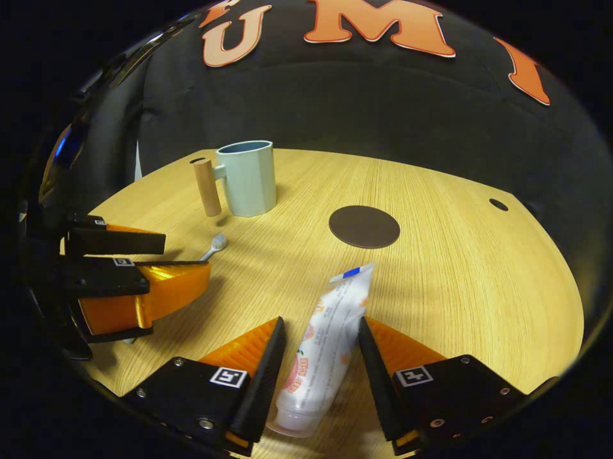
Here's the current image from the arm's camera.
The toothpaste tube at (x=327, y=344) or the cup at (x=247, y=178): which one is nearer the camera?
That's the toothpaste tube.
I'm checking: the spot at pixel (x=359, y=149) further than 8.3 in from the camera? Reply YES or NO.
YES.
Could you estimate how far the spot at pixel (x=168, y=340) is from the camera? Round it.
0.12 m, roughly.
